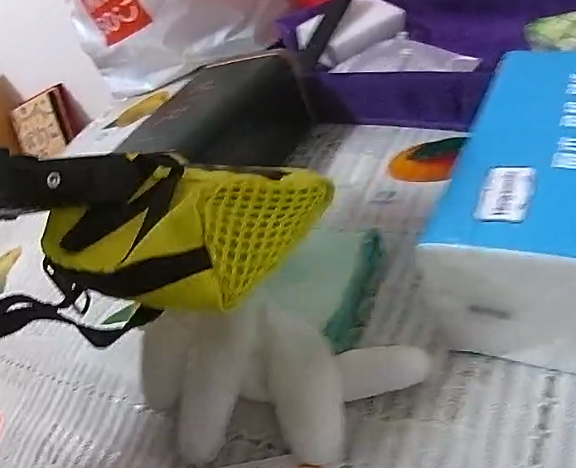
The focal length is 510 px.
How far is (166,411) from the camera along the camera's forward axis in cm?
20.7

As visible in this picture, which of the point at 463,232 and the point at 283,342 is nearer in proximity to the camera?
the point at 463,232

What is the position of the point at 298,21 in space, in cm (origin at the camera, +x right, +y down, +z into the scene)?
(0.3, -20.7, 46.6)

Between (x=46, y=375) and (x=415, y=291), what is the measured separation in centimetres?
20.9

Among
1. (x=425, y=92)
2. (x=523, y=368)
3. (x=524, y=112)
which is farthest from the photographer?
(x=425, y=92)

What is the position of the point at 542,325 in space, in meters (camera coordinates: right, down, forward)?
(0.081, 0.027, 0.147)

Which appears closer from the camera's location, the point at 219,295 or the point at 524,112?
the point at 219,295

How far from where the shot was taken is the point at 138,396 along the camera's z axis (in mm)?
224

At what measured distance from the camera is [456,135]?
0.965 ft

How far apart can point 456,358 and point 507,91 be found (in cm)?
11.9

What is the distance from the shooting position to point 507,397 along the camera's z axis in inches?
6.17

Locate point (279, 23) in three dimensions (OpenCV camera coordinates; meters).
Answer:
(-0.014, -0.203, 0.461)

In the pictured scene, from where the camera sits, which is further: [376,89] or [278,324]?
[376,89]

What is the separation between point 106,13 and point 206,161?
35.5 cm

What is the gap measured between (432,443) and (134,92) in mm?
582

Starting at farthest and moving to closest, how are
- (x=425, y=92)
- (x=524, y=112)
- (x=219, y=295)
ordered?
(x=425, y=92), (x=524, y=112), (x=219, y=295)

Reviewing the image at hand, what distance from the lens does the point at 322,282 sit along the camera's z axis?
22.4cm

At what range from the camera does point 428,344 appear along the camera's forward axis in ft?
0.61

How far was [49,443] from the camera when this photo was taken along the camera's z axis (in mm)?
224

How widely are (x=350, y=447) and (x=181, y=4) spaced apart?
47.4 centimetres

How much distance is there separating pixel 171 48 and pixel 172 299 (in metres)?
0.46

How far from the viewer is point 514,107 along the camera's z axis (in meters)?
0.19

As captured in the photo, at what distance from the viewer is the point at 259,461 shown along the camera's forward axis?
0.17 m
